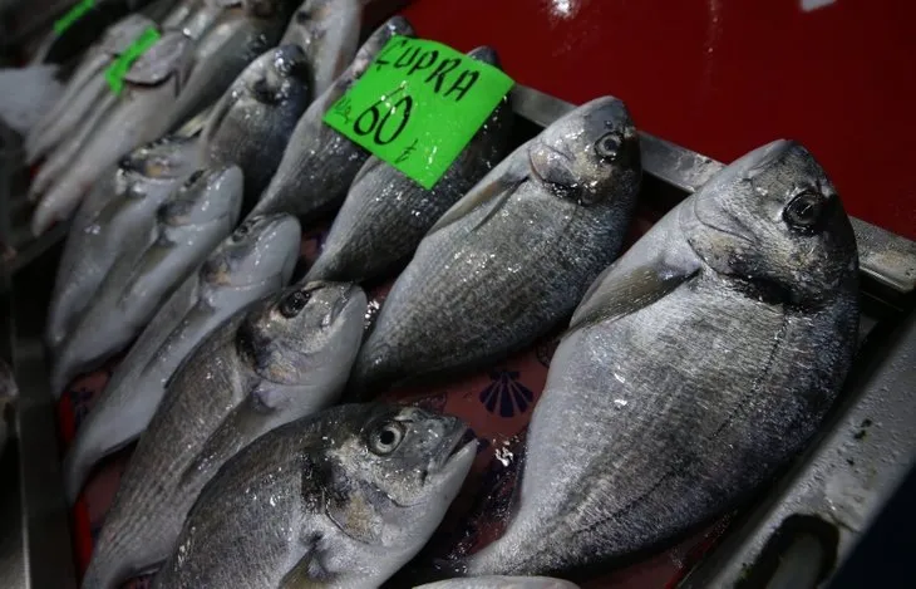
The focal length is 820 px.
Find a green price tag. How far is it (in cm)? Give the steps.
Pixel: (419, 107)
Opposite edges: (336, 129), (510, 79)
Span in pixels = sqrt((510 - 336)^2 + (129 - 79)^2) = 181 px
Physical span ≈ 11.0 cm
Depth = focal length * physical span / span in pixels = 820 * 11.0 / 181 = 49.8 cm
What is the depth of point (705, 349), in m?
0.342
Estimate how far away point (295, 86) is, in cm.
61.7
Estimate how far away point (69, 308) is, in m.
0.622
